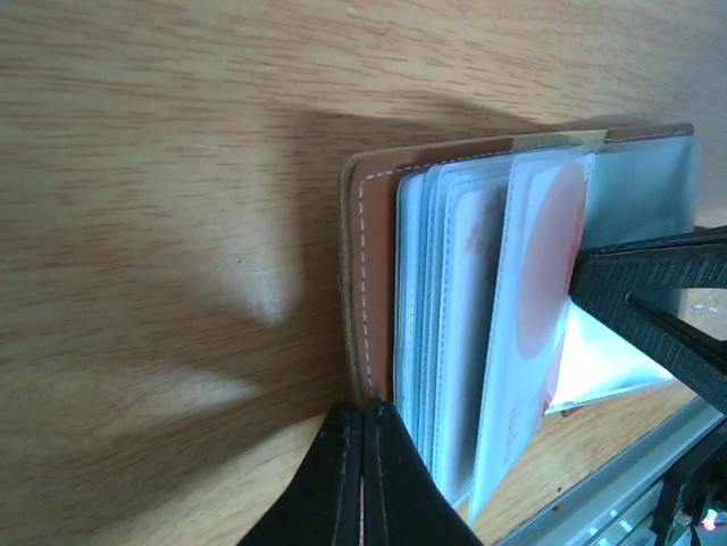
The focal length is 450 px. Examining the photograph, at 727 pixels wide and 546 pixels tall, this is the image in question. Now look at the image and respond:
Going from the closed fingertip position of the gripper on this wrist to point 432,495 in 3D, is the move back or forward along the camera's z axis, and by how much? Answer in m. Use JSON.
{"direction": "back", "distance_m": 0.037}

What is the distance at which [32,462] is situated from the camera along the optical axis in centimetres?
7.1

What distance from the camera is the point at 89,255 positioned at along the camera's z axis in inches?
2.68

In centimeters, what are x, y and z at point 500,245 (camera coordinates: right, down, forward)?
(3.1, -0.5, 9.9)

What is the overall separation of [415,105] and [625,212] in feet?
0.290

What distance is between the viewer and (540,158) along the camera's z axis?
0.330 feet

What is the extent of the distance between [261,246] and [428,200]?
33mm

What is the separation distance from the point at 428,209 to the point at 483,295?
0.090ft

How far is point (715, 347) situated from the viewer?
12.7cm

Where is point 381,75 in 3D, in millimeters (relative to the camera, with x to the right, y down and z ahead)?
(4, -39, 89)

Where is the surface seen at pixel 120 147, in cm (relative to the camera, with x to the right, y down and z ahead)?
(-3.6, -1.8, 6.7)

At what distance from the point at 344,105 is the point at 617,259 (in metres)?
0.092

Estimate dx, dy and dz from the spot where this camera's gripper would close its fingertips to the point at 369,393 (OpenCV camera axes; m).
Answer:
(0.001, -0.008, -0.002)

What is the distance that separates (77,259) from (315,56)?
5.3cm

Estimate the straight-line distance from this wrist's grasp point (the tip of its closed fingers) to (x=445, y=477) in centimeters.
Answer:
3.2

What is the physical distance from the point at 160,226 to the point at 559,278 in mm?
103

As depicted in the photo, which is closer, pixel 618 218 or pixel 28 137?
pixel 28 137

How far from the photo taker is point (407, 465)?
0.216 feet

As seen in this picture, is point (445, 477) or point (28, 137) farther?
point (445, 477)

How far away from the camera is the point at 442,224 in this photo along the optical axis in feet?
0.283

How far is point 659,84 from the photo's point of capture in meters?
0.154

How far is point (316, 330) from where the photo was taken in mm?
97

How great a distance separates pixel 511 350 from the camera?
0.112m

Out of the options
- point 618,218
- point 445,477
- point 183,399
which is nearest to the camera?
point 183,399

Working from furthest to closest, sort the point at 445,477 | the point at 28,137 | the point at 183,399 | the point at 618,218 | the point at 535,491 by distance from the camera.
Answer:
the point at 535,491
the point at 618,218
the point at 445,477
the point at 183,399
the point at 28,137

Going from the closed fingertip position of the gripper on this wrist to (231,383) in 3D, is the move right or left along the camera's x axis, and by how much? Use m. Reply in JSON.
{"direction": "left", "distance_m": 0.026}
